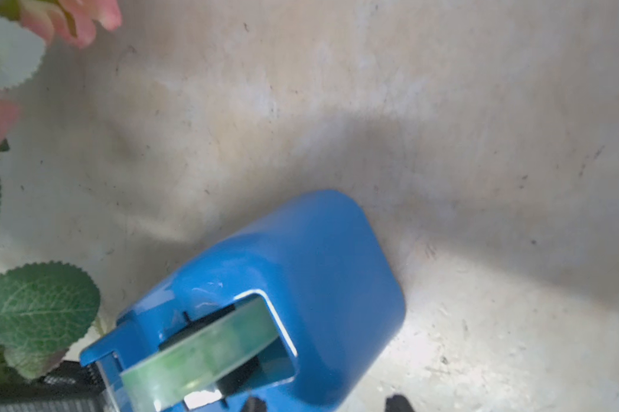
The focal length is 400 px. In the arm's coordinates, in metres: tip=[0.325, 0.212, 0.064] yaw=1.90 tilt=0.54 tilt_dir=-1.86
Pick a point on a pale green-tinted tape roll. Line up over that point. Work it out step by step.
Pale green-tinted tape roll: at (196, 364)
Where the gripper would land: (351, 364)
Offset right in the image ≈ -0.034 m
Offset up in the image ≈ 0.002 m
Image right, in the arm's axes = (cos(yaw), sin(yaw)) = (cos(1.90), sin(1.90)) = (-0.323, 0.946)
Image up, in the arm's axes = (-sin(yaw), cos(yaw)) = (-0.946, -0.323)
Move = offset right × image right + offset up × image up = -0.034 × (-0.323, 0.946) + 0.002 × (-0.946, -0.323) = (0.009, -0.033) m
Target = tip + move = (0.325, 0.212) + (0.009, -0.033) = (0.334, 0.179) m
Length of the move = √(0.009² + (-0.033)²) = 0.034 m
Lined up before moving (within 0.02 m)? 0.034 ≥ 0.02, so no
